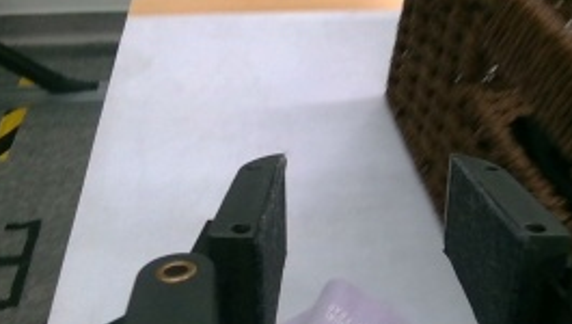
Judging from the image, how far is the surface at 383,217 from the basket wall at 553,91?

about 119 millimetres

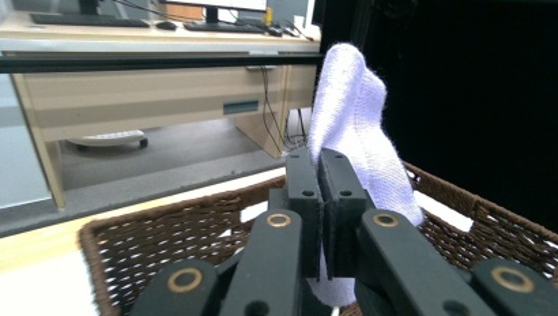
Judging from the image, how far is the surface at 511,124 from the sock at 351,121?

about 1271 millimetres

